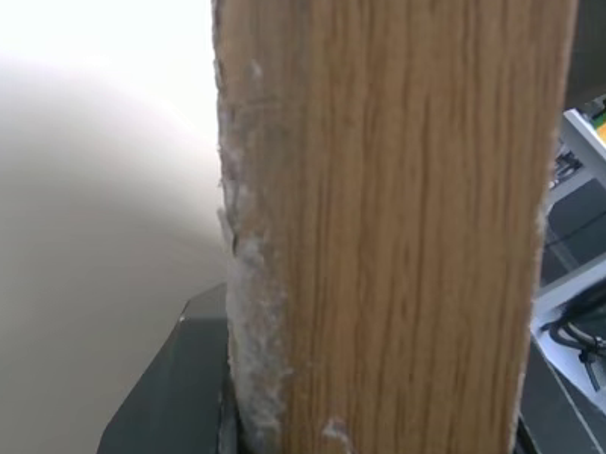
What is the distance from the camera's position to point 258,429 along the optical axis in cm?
6.1

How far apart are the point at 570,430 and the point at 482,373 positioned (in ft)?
0.042

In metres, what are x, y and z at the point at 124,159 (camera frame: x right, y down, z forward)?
(-0.045, -0.017, 0.148)

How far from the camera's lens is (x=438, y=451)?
60 millimetres

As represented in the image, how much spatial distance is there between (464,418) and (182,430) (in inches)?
1.12

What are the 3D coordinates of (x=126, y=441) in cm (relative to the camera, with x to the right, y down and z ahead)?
(-1.8, 2.2, 5.9)

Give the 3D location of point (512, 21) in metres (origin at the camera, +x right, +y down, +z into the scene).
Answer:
(0.019, -0.019, 0.058)

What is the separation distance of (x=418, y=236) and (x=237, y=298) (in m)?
0.019

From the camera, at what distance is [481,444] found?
6.1 cm

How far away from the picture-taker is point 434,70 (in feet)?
0.187

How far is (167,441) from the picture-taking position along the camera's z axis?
5.8 cm

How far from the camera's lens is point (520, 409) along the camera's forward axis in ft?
0.216

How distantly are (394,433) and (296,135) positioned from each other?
3.1 cm

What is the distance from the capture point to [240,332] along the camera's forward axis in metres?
0.060

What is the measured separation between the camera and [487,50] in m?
0.058

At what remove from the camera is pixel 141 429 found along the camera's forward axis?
0.060m

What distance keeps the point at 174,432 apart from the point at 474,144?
4.1cm
